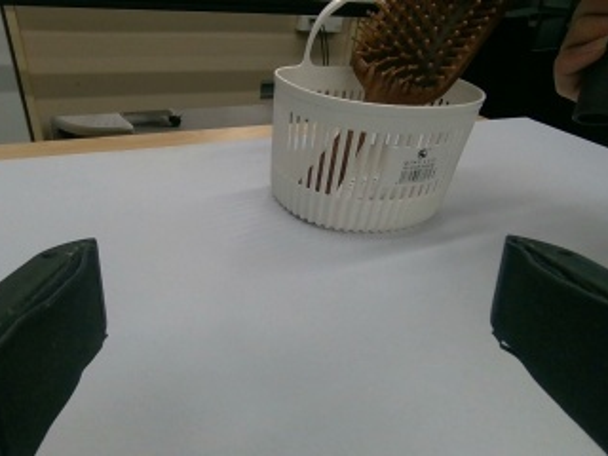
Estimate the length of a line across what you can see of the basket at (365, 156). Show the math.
True size ~ 15.5 cm
Opposite edges: (275, 78), (445, 190)
Size in pixels = sqrt((445 - 275)**2 + (190 - 78)**2) = 204 px
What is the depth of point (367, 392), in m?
0.198
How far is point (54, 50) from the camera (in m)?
1.229
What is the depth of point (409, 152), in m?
0.277
